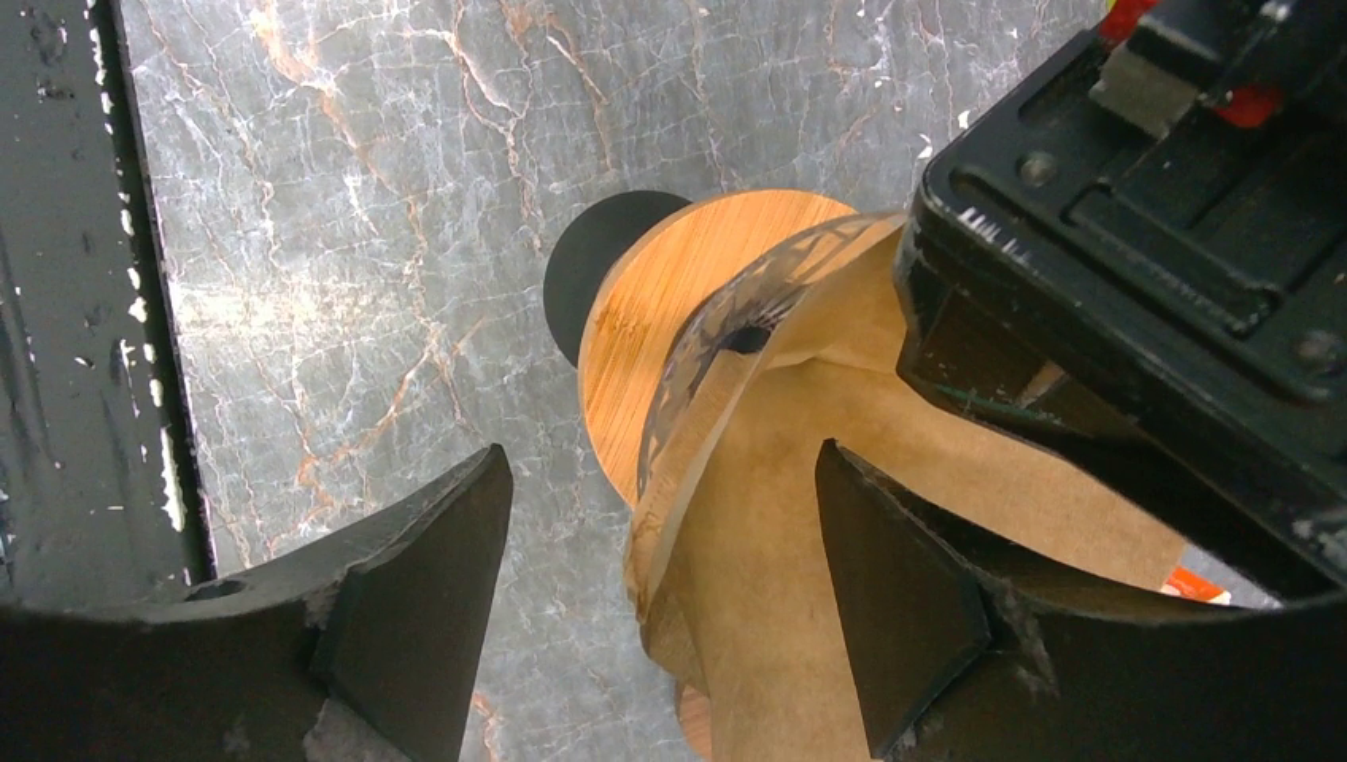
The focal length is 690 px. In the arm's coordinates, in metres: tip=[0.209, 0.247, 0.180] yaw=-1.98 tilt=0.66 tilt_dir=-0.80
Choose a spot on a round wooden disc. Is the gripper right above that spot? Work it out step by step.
Round wooden disc: pixel (717, 234)
Spot straight below the gripper: (630, 416)
Gap right in the image ≈ 0.021 m
Gap up in the image ≈ 0.046 m
Image right, in the arm's axes = (cos(yaw), sin(yaw)) = (cos(-1.98), sin(-1.98)) = (-0.398, -0.917)
Image up, in the arm's axes = (-sin(yaw), cos(yaw)) = (0.917, -0.398)
Move = gap right × image right + gap up × image up = 0.021 × (-0.398, -0.917) + 0.046 × (0.917, -0.398) = (0.034, -0.038) m
New position = tip + move = (0.209, 0.247) + (0.034, -0.038) = (0.243, 0.209) m
Distance to move = √(0.034² + (-0.038)²) = 0.051 m
Lined up (within 0.02 m)? 0.051 ≥ 0.02, so no
